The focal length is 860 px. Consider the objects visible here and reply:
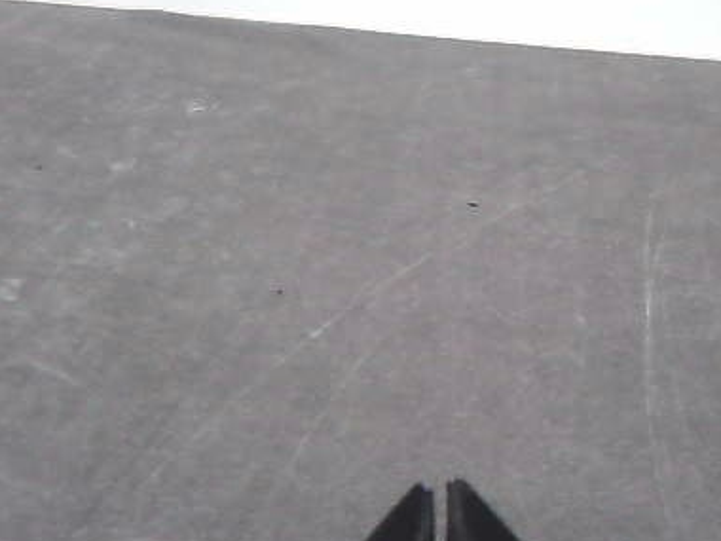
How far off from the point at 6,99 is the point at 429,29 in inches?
12.52

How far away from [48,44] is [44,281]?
1.020ft

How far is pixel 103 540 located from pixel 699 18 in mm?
596

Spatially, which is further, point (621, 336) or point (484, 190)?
point (484, 190)

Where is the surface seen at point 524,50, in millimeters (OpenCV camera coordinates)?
(130, -174, 679)

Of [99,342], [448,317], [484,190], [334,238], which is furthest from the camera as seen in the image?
[484,190]

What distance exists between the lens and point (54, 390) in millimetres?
313

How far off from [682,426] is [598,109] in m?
0.32

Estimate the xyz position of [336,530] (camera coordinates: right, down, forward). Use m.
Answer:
(-0.007, 0.079, 0.261)

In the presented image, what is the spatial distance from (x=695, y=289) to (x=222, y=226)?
0.22 metres

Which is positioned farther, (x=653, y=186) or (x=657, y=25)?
(x=657, y=25)

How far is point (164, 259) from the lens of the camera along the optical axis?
0.39 meters

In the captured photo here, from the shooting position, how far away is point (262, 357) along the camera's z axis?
33.3cm

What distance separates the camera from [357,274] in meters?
0.39

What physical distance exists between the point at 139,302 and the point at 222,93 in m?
0.24

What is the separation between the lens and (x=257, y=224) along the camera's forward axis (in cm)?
42.2

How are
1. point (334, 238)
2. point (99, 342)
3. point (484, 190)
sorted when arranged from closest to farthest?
1. point (99, 342)
2. point (334, 238)
3. point (484, 190)

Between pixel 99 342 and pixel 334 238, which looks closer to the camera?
pixel 99 342

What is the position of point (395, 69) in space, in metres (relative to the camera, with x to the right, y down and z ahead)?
(0.026, -0.145, 0.626)

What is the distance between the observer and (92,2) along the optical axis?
70.6cm

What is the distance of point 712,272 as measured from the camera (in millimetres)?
398

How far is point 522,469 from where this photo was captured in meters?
0.28

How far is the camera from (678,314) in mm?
367
